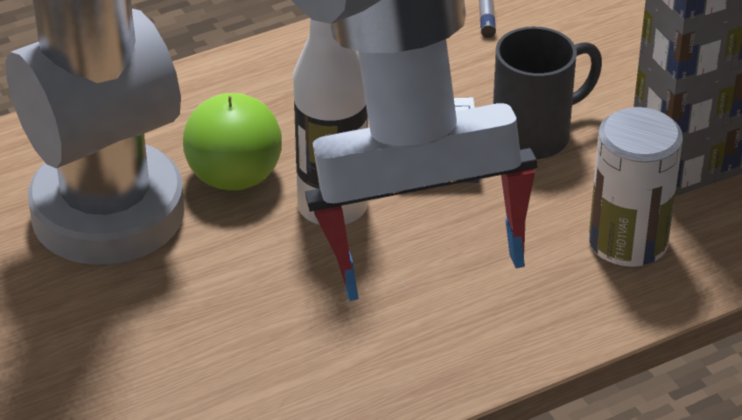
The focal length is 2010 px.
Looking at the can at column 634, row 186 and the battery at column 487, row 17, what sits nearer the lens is the can.
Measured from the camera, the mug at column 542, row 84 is 1.7 m away.
